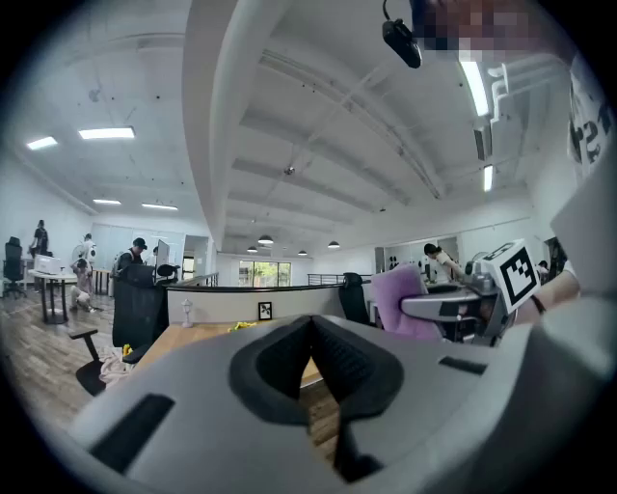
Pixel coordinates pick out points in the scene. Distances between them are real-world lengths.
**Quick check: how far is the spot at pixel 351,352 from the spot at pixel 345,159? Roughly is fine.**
That's roughly 12 ft.

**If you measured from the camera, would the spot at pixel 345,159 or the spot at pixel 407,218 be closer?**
Closer: the spot at pixel 345,159

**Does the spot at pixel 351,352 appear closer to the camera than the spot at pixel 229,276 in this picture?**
Yes

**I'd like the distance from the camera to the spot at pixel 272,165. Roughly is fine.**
Its depth is about 11 ft.

